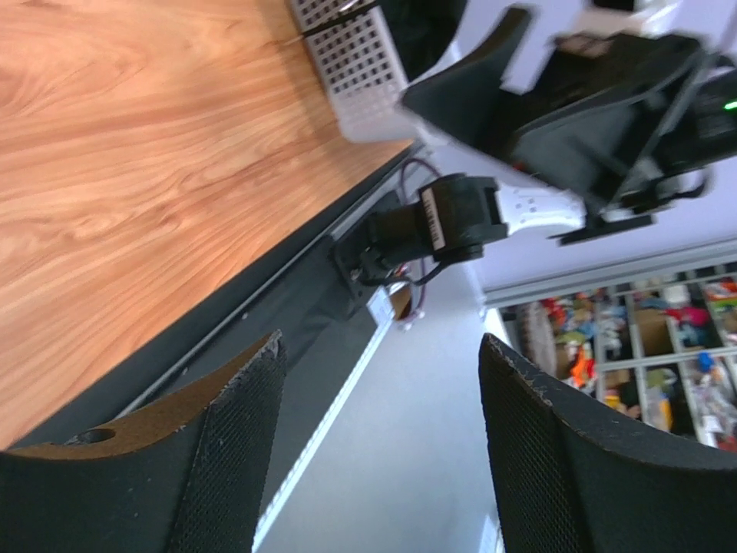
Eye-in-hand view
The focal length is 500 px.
Is the spot at pixel [517, 202] in excess of 89cm from the lens? Answer yes or no. no
Depth estimate for the spot at pixel [576, 422], please. (in cm) Just the number. 8.4
Depth of the spot at pixel [56, 518] from the viewer (cm)? Just the number. 5.1
Depth ordering question: the spot at pixel [627, 428] in front of the spot at pixel [225, 326] relative to the camera? Answer yes or no. yes
